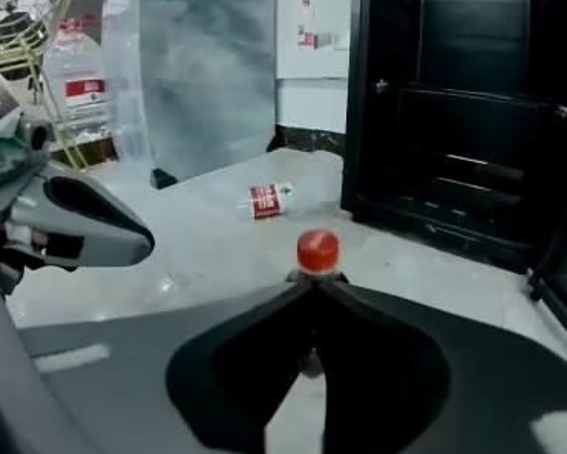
I want to know how far pixel (186, 91) is from the camera. A rough figure will do.
Answer:
55 cm.
How far is it from pixel (255, 263) over to pixel (187, 37)? A rough figure will do.
Answer:
60 cm.
Find the distance between pixel (255, 263) and the camera. A rough figure will do.
Answer:
37 cm.
Can you tell how far pixel (337, 31) is from the camera? A rough figure will do.
Answer:
71 cm.
I need to know which of pixel (279, 46) and pixel (118, 290) is farther from the camera.
Answer:
Pixel (279, 46).
depth of pixel (357, 184)
A rough figure will do.
Answer:
39 cm.
